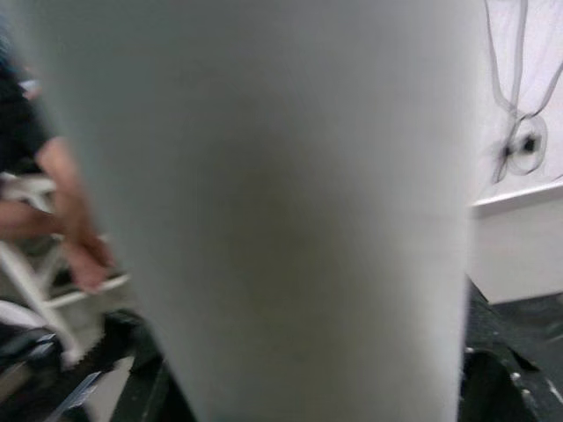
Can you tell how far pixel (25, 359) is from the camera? About 11.8 centimeters
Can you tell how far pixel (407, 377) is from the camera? About 6.3 centimeters
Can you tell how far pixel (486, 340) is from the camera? About 6.6 centimeters
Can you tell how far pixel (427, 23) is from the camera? About 4.6 centimeters
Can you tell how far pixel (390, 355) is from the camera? About 6.0 centimeters
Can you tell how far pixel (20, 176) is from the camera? About 92.8 centimeters
